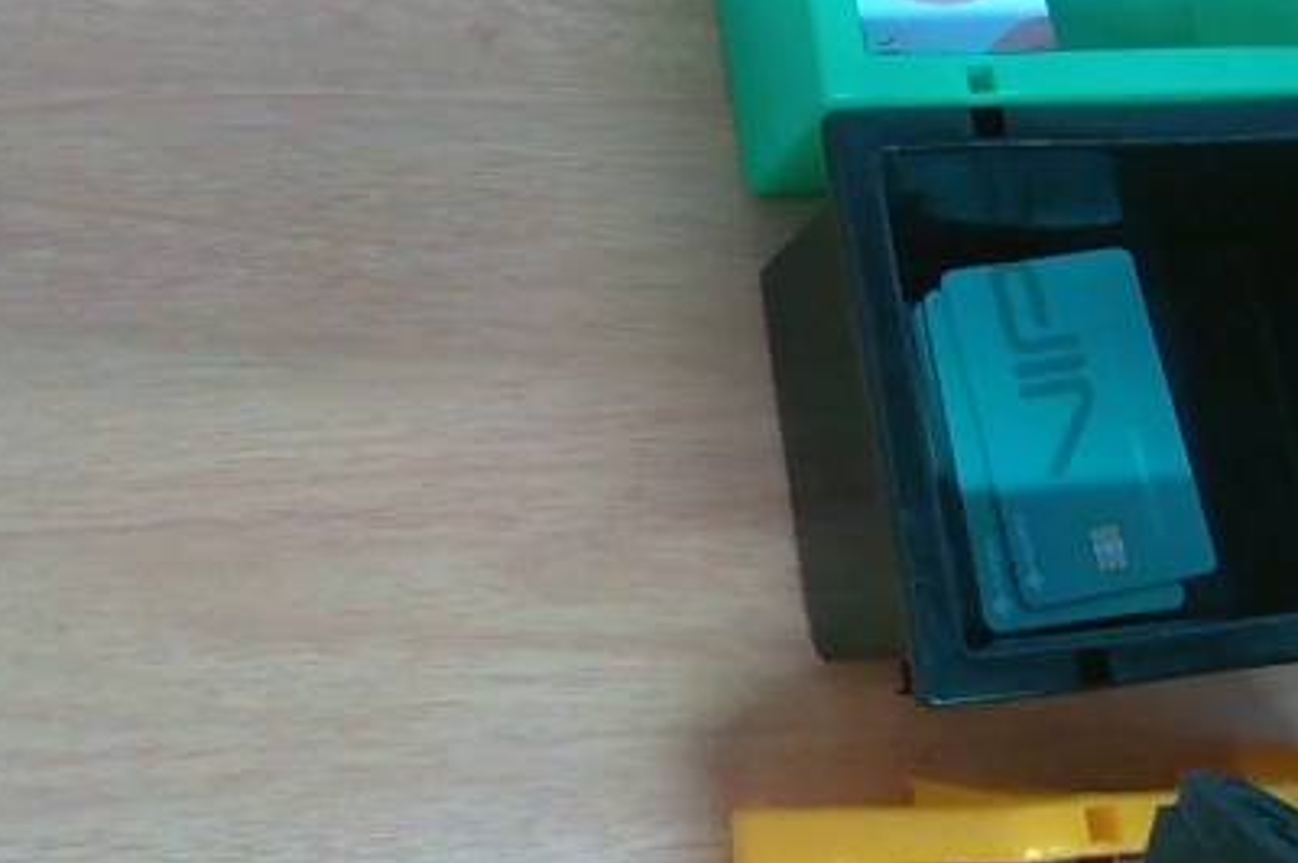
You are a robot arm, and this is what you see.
Q: Claim one: the teal credit card at (1053, 339) is bigger than the black bin at (1260, 212). Claim two: the black bin at (1260, 212) is bigger than the teal credit card at (1053, 339). Which claim is true, claim two or claim one?
A: claim two
Q: When sorting by increasing size, is it an error if the teal credit card at (1053, 339) comes later than the black bin at (1260, 212)?
A: yes
